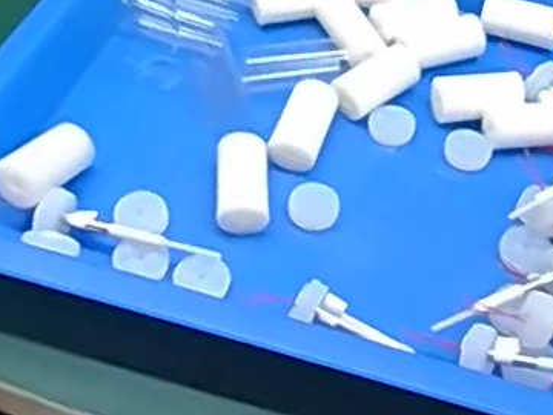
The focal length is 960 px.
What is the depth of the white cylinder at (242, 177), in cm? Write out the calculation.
Opposite edges: (243, 131), (242, 235)
Actual span ≈ 4.3 cm
Span in the image = sqrt((243 - 242)^2 + (235 - 131)^2) = 104 px
Distance = focal length * actual span / span in the image = 960 * 4.3 / 104 = 39.7 cm
